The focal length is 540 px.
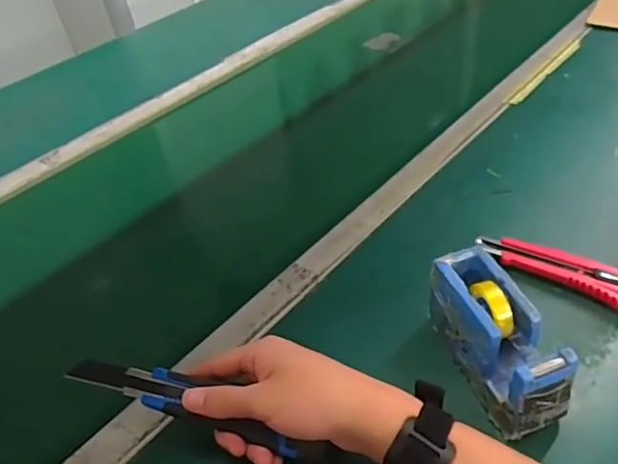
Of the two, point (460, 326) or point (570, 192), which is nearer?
point (460, 326)

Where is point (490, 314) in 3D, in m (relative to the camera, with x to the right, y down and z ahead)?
(0.136, 0.062, 0.400)

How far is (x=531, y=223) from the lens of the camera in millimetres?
583

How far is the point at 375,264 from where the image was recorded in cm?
56.5

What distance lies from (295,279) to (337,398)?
203mm

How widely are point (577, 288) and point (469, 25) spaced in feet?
4.21

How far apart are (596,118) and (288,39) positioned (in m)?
0.55

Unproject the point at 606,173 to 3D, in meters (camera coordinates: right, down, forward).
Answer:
(0.346, -0.069, 0.620)

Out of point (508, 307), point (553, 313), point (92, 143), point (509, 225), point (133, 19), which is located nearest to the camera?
point (508, 307)

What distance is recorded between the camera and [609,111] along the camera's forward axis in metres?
0.71

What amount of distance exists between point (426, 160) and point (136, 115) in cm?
48.4

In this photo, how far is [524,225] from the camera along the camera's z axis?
58.1 centimetres

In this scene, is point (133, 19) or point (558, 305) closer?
point (558, 305)

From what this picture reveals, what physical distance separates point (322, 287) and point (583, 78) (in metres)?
0.54

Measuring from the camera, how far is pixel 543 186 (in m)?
0.61

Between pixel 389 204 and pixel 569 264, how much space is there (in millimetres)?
200

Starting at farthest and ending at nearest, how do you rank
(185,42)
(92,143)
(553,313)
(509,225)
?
1. (185,42)
2. (92,143)
3. (509,225)
4. (553,313)

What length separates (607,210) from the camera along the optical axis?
57.6cm

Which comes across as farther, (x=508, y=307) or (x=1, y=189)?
(x=1, y=189)

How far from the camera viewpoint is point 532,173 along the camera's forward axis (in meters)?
0.63

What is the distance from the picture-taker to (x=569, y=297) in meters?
0.49

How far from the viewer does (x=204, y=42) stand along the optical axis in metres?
2.04

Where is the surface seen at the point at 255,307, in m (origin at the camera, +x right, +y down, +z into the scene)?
(-0.051, 0.073, 0.524)
